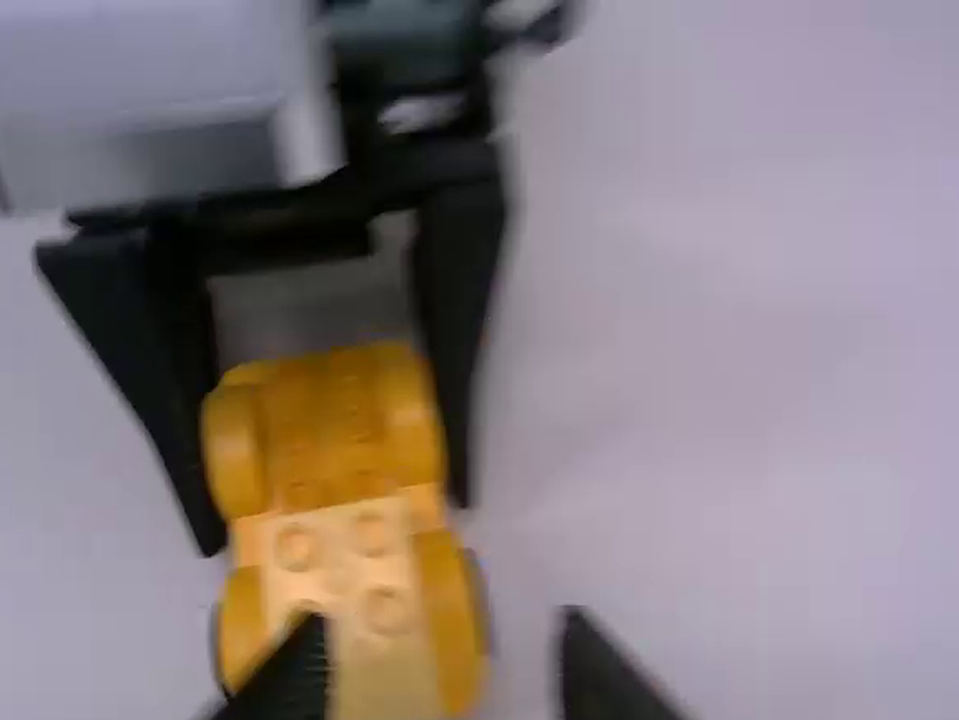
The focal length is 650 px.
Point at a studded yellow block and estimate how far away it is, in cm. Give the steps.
Location: (324, 456)
Opposite edges: (233, 561), (447, 529)
Apparent span = √((447 − 233)² + (561 − 529)²) = 216 px
Actual span ≈ 4.6 cm
Distance from the camera = focal length × actual span / apparent span = 650 × 4.6 / 216 = 13.8 cm
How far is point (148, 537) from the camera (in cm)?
16.9
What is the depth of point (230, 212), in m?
0.133
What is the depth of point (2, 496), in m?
0.172
